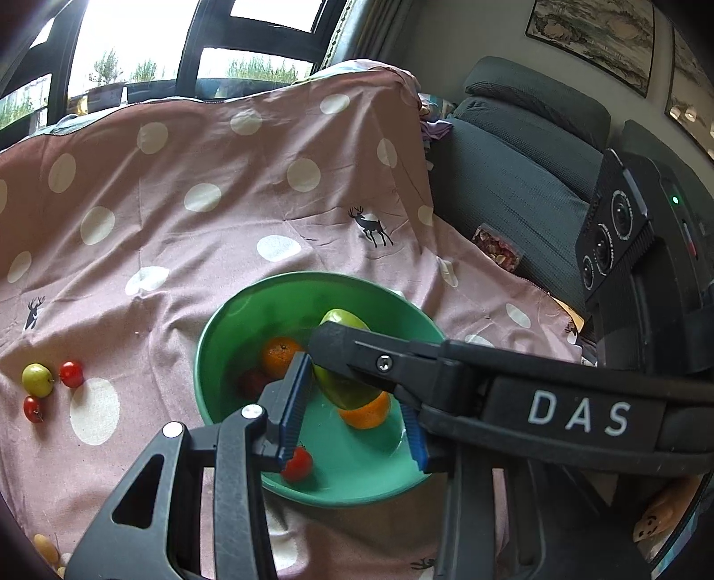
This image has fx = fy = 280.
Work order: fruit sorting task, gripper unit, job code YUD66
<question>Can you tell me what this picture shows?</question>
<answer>A black gripper holds a piece of fruit over a round container with more fruit in it, on a pink cloth with pale dots and deer, in a room with a dark sofa and windows.</answer>
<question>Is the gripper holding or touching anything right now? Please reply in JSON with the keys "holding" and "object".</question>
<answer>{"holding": true, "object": "green fruit"}</answer>
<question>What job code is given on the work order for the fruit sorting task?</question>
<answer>The job code is YUD66.</answer>
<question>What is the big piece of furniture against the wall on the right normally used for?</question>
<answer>It is a sofa, normally used for sitting or lounging on.</answer>
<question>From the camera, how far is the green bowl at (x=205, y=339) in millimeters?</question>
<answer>168 mm.</answer>
